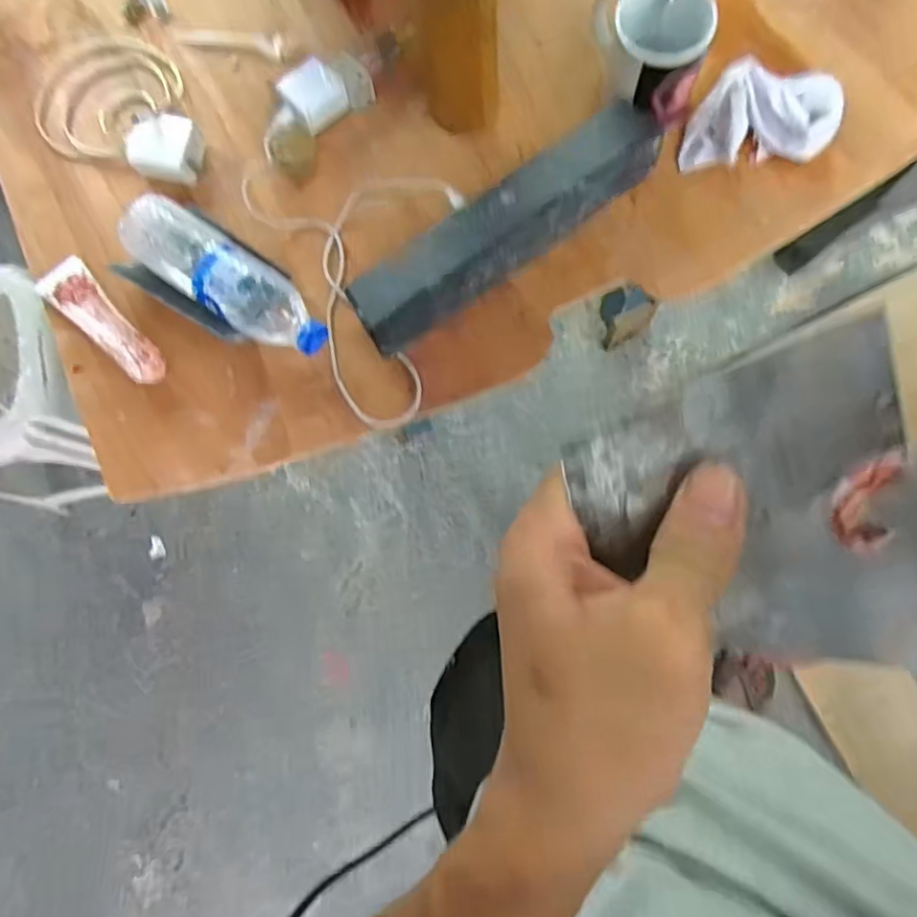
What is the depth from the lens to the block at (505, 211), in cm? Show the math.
Opposite edges: (364, 325), (658, 122)
Actual span across the line of sight ~ 31.8 cm
Apparent span = sqrt((658 - 364)**2 + (325 - 122)**2) = 357 px
Focal length ~ 630 px
Distance from the camera = focal length * actual span / apparent span = 630 * 31.8 / 357 = 56.1 cm
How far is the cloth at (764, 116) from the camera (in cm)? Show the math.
Opposite edges: (685, 125), (844, 110)
Actual span across the line of sight ~ 14.9 cm
Apparent span = sqrt((844 - 685)**2 + (125 - 110)**2) = 160 px
Distance from the camera = focal length * actual span / apparent span = 630 * 14.9 / 160 = 58.7 cm
